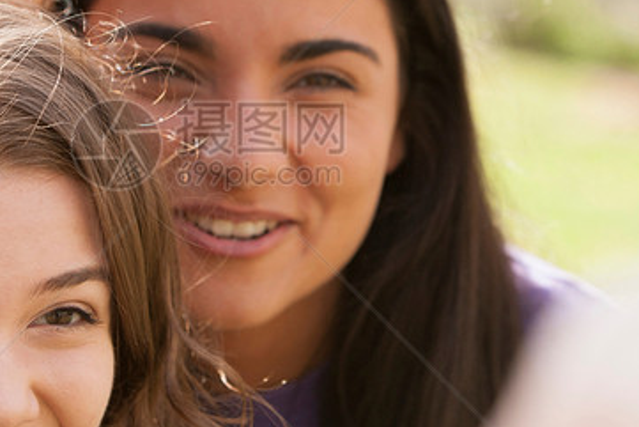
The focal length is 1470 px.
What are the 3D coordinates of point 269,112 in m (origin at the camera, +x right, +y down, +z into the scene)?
(-0.08, -0.16, 2.29)

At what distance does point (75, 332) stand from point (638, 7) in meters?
8.87

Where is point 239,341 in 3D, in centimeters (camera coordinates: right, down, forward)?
(-14, 22, 256)

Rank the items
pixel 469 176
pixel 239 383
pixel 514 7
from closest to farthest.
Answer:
1. pixel 239 383
2. pixel 469 176
3. pixel 514 7

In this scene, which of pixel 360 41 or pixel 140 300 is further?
pixel 360 41

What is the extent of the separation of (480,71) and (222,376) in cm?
105

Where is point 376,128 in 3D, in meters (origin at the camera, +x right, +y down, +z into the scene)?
(0.09, -0.14, 2.42)

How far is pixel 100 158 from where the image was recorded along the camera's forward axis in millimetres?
1817

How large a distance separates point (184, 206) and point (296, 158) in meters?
0.19

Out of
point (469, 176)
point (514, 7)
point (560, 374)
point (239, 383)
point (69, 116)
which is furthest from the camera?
point (514, 7)

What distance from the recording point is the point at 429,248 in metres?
2.61

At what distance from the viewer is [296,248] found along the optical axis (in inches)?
92.9

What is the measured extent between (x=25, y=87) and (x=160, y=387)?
0.46 meters

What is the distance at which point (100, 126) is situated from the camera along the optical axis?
73.3 inches

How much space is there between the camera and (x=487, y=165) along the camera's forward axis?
294 centimetres

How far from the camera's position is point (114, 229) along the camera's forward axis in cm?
182

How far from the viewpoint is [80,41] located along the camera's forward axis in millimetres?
2038

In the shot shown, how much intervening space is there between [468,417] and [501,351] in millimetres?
151

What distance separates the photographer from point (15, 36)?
187cm

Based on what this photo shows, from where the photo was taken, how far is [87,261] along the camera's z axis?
178 centimetres

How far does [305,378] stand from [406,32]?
0.63 metres

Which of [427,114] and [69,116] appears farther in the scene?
[427,114]
